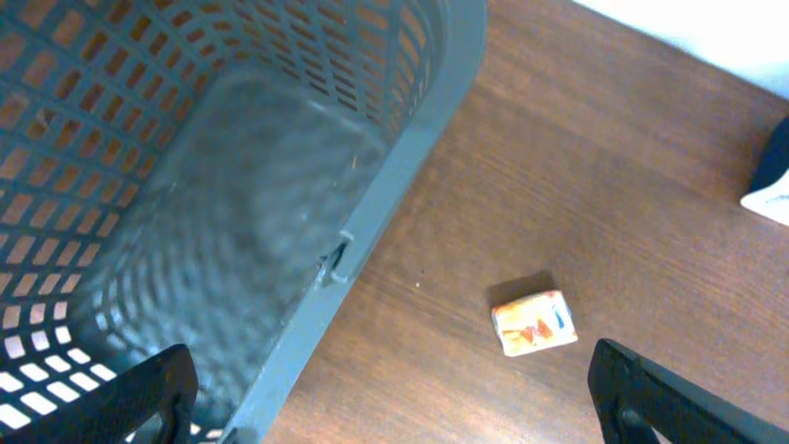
Right now, the grey basket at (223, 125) is 0.431 m from the gripper tips.
